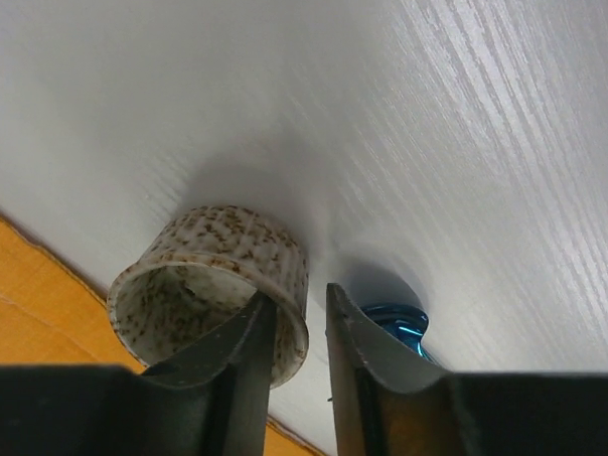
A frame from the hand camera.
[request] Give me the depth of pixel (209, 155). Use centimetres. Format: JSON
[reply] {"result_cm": 14.0}
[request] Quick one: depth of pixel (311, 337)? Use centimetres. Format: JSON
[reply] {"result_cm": 19.0}
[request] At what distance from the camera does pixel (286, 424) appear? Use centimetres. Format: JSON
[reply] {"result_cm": 23.8}
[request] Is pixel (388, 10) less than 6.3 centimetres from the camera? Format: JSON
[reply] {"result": false}
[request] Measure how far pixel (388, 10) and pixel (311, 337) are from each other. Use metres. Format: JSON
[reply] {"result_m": 0.141}
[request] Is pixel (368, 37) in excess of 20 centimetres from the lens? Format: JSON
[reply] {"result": false}
